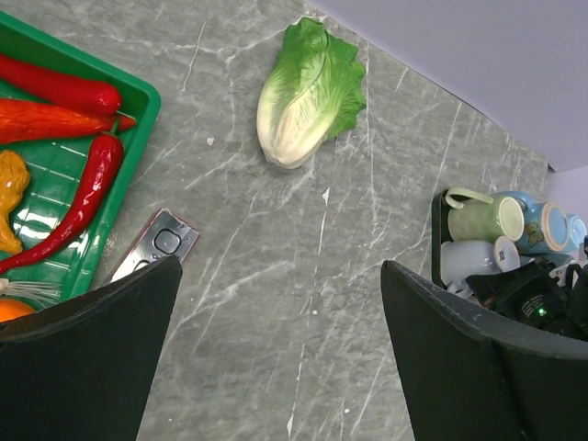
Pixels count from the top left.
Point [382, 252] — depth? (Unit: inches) approx. 21.8 in
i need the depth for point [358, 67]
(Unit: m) approx. 0.457 m
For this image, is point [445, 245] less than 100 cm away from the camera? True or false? true
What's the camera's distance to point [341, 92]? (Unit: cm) approx. 43.5 cm
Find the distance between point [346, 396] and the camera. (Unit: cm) approx. 48.9 cm
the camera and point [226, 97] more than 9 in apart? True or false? true
